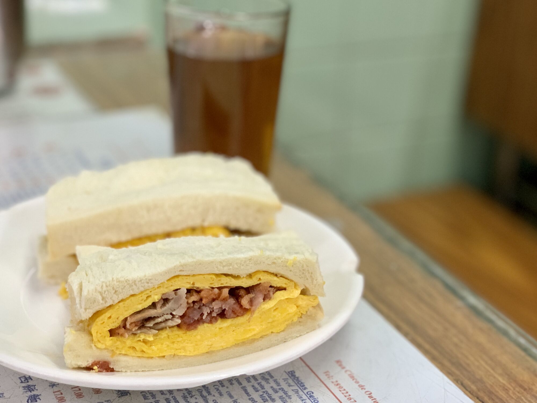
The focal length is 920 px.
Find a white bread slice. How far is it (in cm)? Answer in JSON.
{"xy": [123, 362], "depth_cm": 38.2}
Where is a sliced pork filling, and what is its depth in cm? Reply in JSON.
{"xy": [195, 308], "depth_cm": 39.4}
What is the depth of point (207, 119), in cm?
54.4
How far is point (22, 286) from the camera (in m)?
0.432
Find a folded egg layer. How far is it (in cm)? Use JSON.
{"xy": [204, 332], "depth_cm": 39.3}
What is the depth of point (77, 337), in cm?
37.6
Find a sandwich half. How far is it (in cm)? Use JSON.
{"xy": [188, 301], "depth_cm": 39.2}
